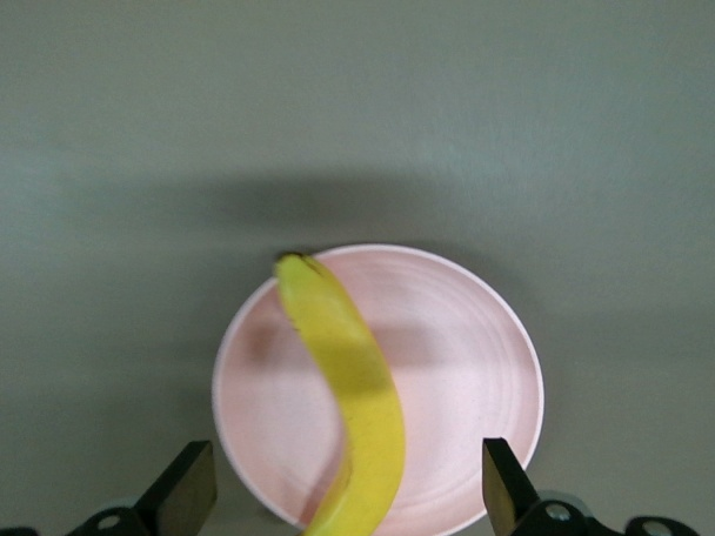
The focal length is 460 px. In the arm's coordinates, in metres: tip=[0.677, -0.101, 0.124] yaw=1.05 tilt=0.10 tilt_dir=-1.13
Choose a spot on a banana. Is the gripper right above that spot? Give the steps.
Banana: pixel (360, 401)
Where the gripper would land: (367, 360)
Offset right in the picture ≈ -0.004 m
Offset up in the picture ≈ -0.024 m
Picture right, in the arm's axes = (cos(yaw), sin(yaw)) = (cos(1.05), sin(1.05)) = (0.498, 0.867)
Picture up, in the arm's axes = (-sin(yaw), cos(yaw)) = (-0.867, 0.498)
Move = offset right * picture right + offset up * picture up = -0.004 * (0.498, 0.867) + (-0.024) * (-0.867, 0.498) = (0.019, -0.015) m
Goal = tip + move = (0.677, -0.101) + (0.019, -0.015) = (0.696, -0.116) m
Length of the move = sqrt(0.019^2 + (-0.015)^2) = 0.024 m
Lined up (within 0.02 m)? 0.024 >= 0.02, so no
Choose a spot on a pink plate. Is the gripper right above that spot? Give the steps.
Pink plate: pixel (459, 376)
Where the gripper would land: (367, 360)
Offset right in the picture ≈ 0.055 m
Offset up in the picture ≈ -0.023 m
Picture right, in the arm's axes = (cos(yaw), sin(yaw)) = (cos(1.05), sin(1.05)) = (0.498, 0.867)
Picture up, in the arm's axes = (-sin(yaw), cos(yaw)) = (-0.867, 0.498)
Move = offset right * picture right + offset up * picture up = 0.055 * (0.498, 0.867) + (-0.023) * (-0.867, 0.498) = (0.047, 0.036) m
Goal = tip + move = (0.677, -0.101) + (0.047, 0.036) = (0.724, -0.065) m
Length of the move = sqrt(0.047^2 + 0.036^2) = 0.059 m
Lined up (within 0.02 m)? 0.059 >= 0.02, so no
